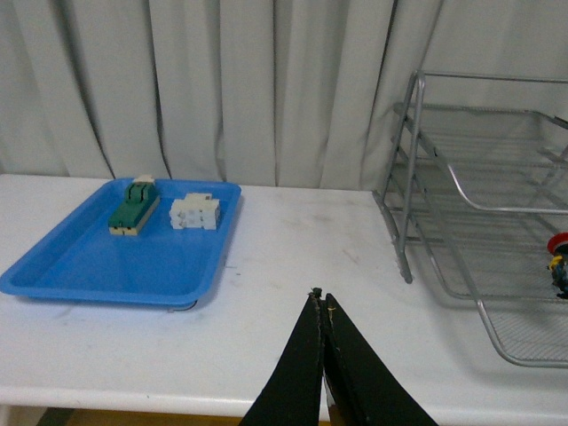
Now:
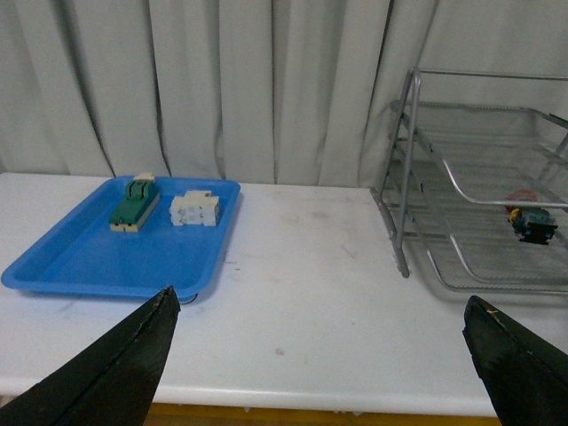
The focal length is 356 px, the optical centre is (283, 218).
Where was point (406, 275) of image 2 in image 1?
[409, 281]
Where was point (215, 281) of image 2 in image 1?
[215, 287]
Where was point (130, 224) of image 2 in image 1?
[129, 228]
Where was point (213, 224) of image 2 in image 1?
[213, 227]
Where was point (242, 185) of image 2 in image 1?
[243, 187]
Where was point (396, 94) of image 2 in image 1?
[399, 96]
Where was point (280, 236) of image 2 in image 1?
[281, 240]
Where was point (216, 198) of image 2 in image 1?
[216, 201]
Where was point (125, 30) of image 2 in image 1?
[125, 31]
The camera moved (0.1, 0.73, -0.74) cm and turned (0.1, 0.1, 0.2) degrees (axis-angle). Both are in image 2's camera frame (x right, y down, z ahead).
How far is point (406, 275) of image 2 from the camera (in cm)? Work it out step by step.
Match in image 1: (409, 281)
Lens distortion: small
Without the rotation = (409, 281) rotated by (-0.1, -0.1, -0.2) degrees = (409, 281)
Disparity in y = 281 - 275 = 6 px, too small to triangulate
Estimated depth: about 50.9 cm
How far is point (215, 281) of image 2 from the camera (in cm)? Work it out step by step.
Match in image 1: (215, 287)
Lens distortion: small
Without the rotation = (215, 287) rotated by (-0.1, -0.1, -0.2) degrees = (215, 288)
Disparity in y = 288 - 281 = 7 px, too small to triangulate
Estimated depth: about 49.8 cm
